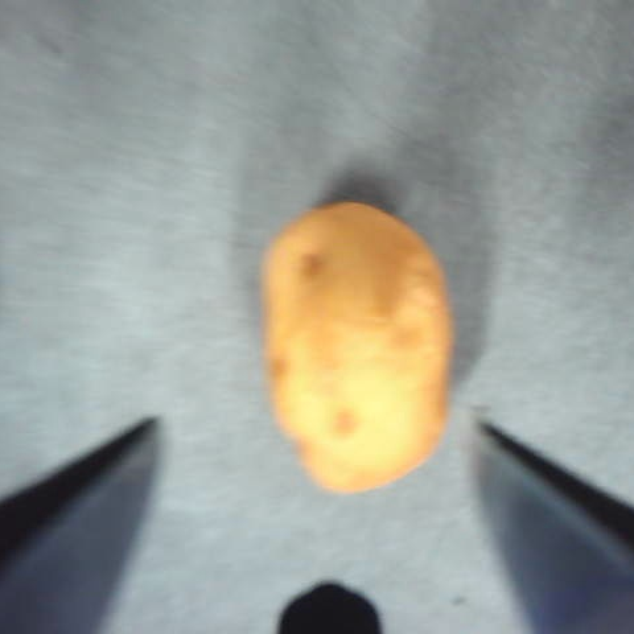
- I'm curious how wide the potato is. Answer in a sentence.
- In reality, the potato is 6.0cm wide.
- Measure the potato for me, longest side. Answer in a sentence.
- The estimated length of the potato is 9.3cm.
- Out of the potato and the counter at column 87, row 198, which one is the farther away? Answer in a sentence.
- Between the potato and the counter, the one lying at greater depth is the counter.
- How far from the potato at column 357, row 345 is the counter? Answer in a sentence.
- In the real scene, the counter and the potato are separated by 13.7cm, point to point.
